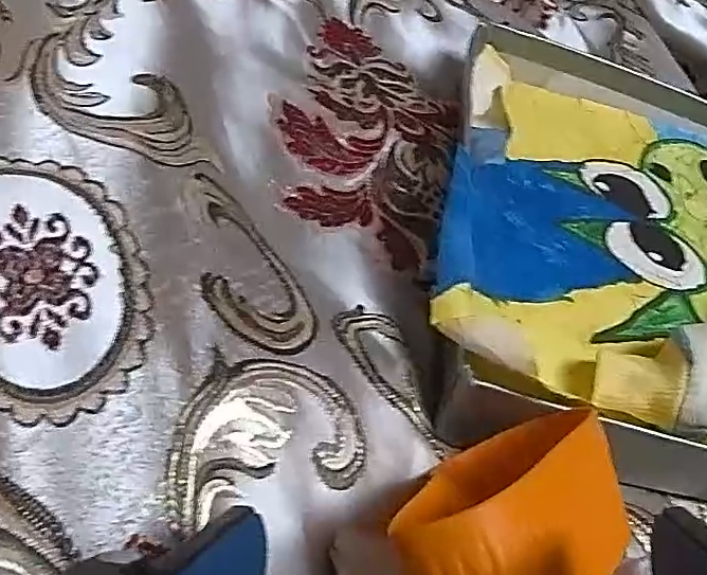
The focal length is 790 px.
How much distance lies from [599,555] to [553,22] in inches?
18.07

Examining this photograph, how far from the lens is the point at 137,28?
30.6 centimetres

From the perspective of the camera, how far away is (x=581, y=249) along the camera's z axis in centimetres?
35.4

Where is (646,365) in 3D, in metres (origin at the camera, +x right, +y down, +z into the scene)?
(0.111, 0.030, 0.287)

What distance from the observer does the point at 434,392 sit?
258 millimetres

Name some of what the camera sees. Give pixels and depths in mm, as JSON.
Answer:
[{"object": "yellow-blue cartoon towel", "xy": [663, 228], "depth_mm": 384}, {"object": "white-and-red floral bedspread", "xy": [26, 24], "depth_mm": 267}, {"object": "orange ribbed cup", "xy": [513, 543], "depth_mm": 165}]

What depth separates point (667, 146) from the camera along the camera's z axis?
42.9 cm

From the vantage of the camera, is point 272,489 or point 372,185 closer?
point 272,489

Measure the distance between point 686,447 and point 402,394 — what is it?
0.098m

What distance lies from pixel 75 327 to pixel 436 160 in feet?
0.695

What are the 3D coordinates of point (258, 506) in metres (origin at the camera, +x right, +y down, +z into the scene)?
(-0.025, 0.055, 0.197)

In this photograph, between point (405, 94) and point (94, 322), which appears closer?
point (94, 322)

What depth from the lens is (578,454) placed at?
195mm

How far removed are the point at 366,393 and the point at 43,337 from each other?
0.098 metres

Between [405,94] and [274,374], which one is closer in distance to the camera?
[274,374]

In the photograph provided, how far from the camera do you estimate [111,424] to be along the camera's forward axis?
0.605ft

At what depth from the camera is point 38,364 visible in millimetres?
185

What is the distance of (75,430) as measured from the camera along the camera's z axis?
179 mm
